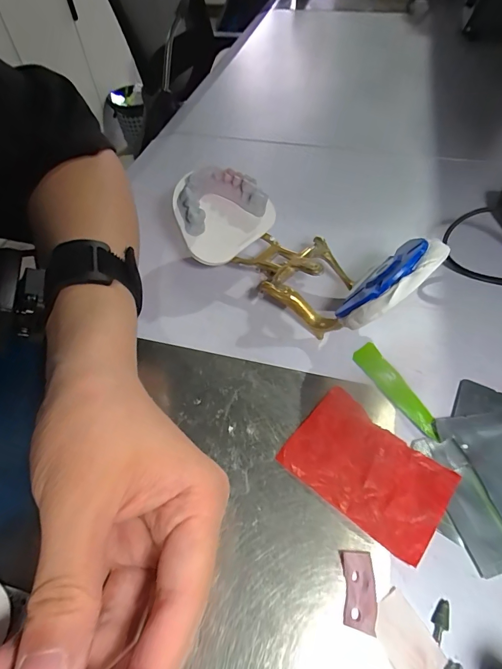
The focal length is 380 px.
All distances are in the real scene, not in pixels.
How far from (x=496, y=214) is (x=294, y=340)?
0.710 ft

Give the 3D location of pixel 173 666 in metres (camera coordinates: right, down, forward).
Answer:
(-0.024, 0.102, 0.118)

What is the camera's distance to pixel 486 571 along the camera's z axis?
0.586ft

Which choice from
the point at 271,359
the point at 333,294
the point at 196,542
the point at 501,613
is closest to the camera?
the point at 196,542

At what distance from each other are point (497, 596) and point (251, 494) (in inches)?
4.76

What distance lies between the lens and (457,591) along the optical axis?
0.577ft

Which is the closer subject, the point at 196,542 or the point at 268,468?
the point at 196,542

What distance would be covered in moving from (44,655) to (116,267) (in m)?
0.18

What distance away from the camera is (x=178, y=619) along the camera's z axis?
0.12m

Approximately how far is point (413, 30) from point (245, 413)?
0.71 m

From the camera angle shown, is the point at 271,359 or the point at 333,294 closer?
the point at 271,359

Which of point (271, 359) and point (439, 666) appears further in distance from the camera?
point (271, 359)

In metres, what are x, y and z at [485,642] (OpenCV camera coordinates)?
(0.101, 0.133, 0.166)

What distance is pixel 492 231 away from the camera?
0.33m

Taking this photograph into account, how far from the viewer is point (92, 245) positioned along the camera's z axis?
0.23 metres

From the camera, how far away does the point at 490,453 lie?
0.21 meters

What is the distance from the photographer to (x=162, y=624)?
0.400ft

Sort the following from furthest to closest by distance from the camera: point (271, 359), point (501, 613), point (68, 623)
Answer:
point (271, 359)
point (501, 613)
point (68, 623)

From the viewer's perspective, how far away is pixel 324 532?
192mm

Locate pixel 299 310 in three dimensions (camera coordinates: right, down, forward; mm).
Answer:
(32, -16, 257)

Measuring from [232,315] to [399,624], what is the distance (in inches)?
7.73

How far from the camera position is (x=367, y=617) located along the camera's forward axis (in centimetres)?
16.7

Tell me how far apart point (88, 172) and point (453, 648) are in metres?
0.34
